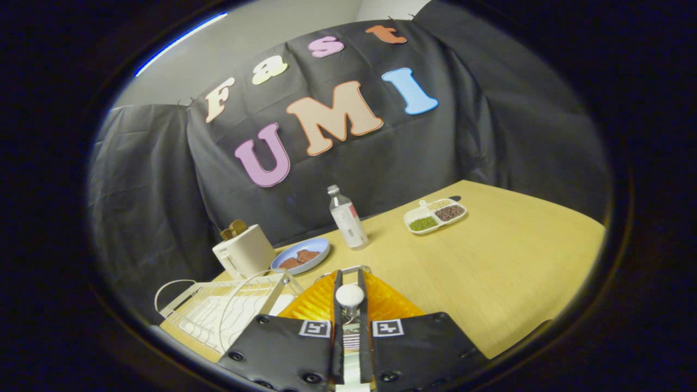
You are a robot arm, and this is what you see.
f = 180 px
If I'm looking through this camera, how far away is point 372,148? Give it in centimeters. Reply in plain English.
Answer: Estimated at 72.3 cm.
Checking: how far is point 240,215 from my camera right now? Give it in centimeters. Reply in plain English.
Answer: Roughly 87.6 cm.
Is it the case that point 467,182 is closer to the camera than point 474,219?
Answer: Nope
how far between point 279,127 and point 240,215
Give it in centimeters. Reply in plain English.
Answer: They're about 59.7 cm apart.
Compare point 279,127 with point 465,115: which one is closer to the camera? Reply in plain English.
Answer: Point 465,115, by the look of it.
